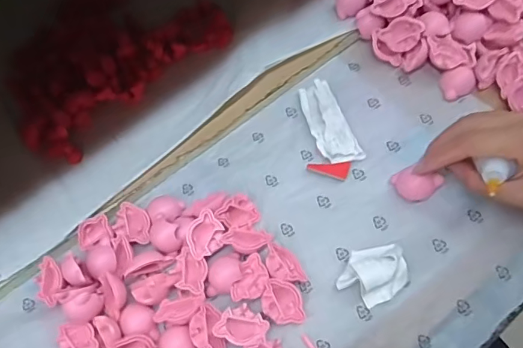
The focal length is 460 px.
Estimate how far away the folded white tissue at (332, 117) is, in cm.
39.1
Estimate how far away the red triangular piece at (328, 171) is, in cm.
37.7
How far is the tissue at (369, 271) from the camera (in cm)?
33.2
